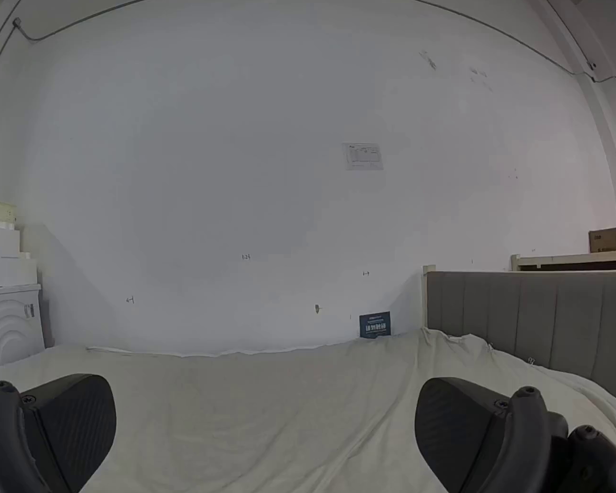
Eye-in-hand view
For this image, determine the depth of the spot at pixel x=91, y=42. Round it.
Answer:
~4 ft
Checking: how far is the spot at pixel x=40, y=287 from my camera right now? Round it.
Answer:
~3 ft
Find the distance between the spot at pixel x=184, y=197 and the camera. Round it.
Answer:
~4 ft
I need to know which of the spot at pixel x=228, y=38 and the spot at pixel x=56, y=251 is farther from the camera.
Answer:
the spot at pixel x=228, y=38
What distance is the spot at pixel x=385, y=326 from the camera at? Round it.
Answer:
~5 ft
How much distance separates the camera from the spot at pixel x=90, y=288? Round it.
Answer:
~4 ft
